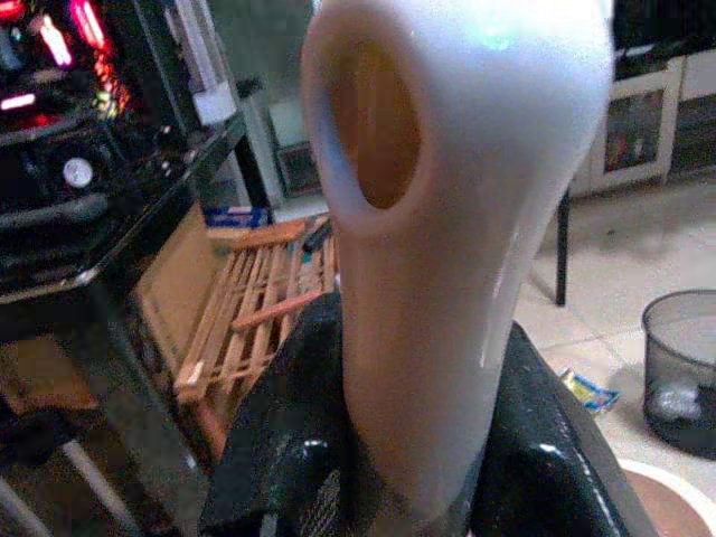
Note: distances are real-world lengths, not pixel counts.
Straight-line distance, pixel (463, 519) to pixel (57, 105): 126 cm.
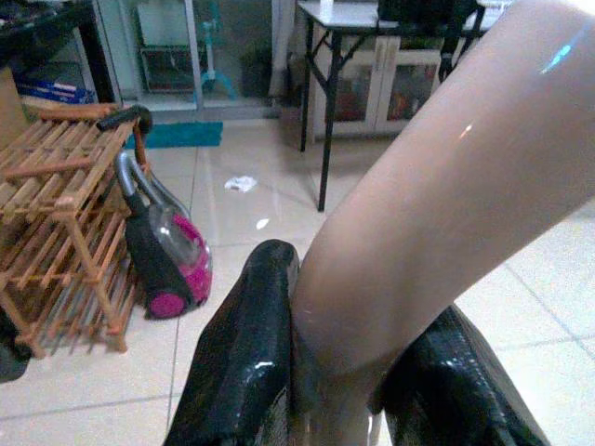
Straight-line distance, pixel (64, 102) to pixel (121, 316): 71 cm.
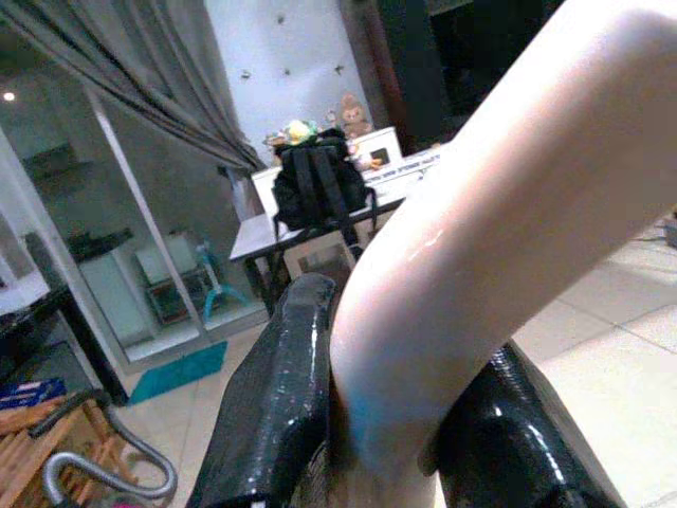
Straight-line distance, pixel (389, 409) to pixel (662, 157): 5 cm.
